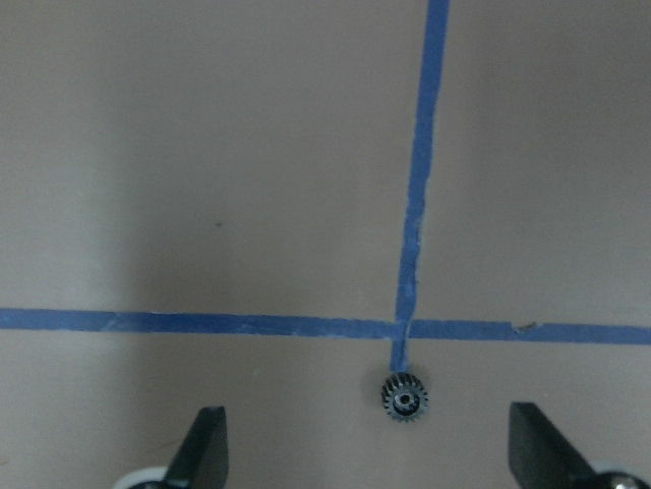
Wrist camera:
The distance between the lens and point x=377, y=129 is 21.9 cm.
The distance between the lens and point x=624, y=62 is 22.3 cm.
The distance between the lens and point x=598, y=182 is 23.0 cm.
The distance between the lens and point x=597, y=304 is 23.9 cm.
